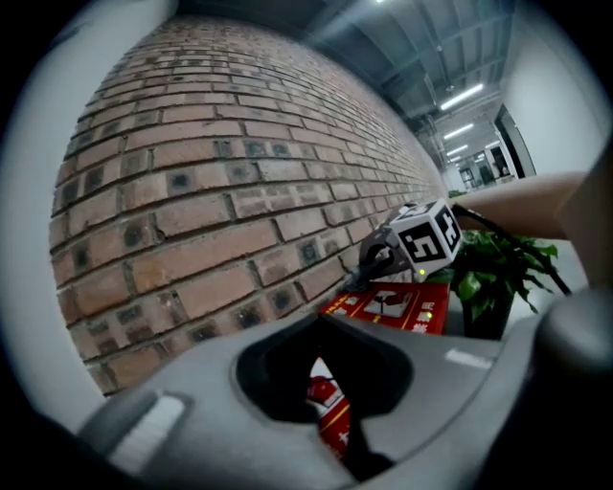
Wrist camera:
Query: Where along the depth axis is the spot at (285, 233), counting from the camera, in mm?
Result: 263 mm
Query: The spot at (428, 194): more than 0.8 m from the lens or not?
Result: Yes
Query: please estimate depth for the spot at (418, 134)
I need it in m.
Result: 2.609 m
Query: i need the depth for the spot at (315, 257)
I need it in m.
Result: 0.290 m
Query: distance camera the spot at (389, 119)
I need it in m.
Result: 1.161 m
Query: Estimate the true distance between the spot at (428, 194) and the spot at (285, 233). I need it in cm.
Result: 169.4 cm
